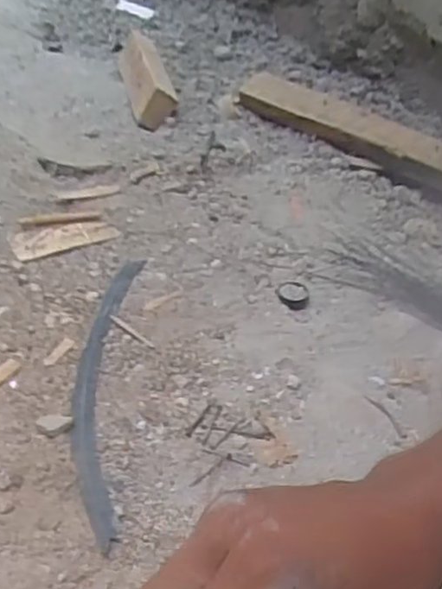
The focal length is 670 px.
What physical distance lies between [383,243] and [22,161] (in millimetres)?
532

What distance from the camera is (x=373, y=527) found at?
22.9 centimetres

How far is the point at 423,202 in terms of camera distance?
1.050 meters

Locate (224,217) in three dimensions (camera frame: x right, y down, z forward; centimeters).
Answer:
(0.7, -9.6, 94.9)

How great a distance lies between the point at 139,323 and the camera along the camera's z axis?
784mm

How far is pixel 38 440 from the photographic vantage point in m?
0.633

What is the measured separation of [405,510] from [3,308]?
0.630 metres

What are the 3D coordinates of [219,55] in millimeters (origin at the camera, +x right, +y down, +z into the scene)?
(2, -448, 1458)

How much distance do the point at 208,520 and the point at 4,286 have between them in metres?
0.653

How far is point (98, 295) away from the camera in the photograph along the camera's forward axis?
0.820 metres

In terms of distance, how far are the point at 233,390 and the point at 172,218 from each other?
32.3cm

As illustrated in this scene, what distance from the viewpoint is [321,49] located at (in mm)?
1339

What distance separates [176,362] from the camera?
2.419ft

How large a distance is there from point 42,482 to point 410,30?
3.027ft

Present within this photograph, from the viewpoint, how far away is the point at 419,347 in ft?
2.464

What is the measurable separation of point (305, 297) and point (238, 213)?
0.185m

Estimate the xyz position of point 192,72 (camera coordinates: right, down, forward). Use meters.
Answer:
(-0.048, -0.393, 1.373)

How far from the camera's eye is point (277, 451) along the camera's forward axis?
2.098 feet
